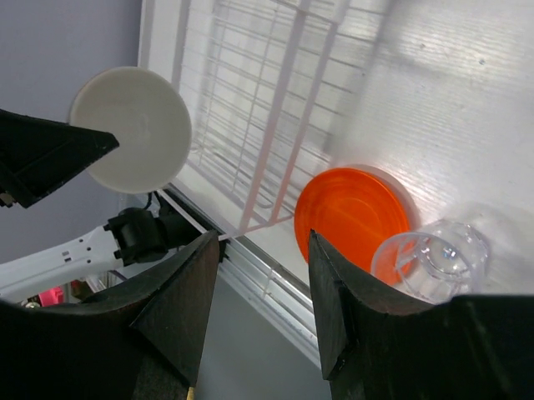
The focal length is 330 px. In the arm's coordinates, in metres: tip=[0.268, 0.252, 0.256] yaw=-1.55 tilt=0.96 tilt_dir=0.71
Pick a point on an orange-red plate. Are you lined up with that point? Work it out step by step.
Orange-red plate: pixel (345, 203)
Spot straight below the gripper: (436, 181)
Gap right in the picture ~ -0.097 m
Gap up in the picture ~ -0.035 m
Picture right, in the arm's axes = (cos(yaw), sin(yaw)) = (cos(-1.55), sin(-1.55)) = (0.021, -1.000)
Picture up, in the arm's axes = (-sin(yaw), cos(yaw)) = (1.000, 0.021)
Move = gap right * picture right + gap up * picture up = -0.097 * (0.021, -1.000) + (-0.035) * (1.000, 0.021) = (-0.037, 0.096) m
Target = tip + move = (0.268, 0.252) + (-0.037, 0.096) = (0.231, 0.348) m
Distance to move = sqrt((-0.037)**2 + 0.096**2) = 0.103 m
Lined up (within 0.02 m)? 0.103 >= 0.02, so no
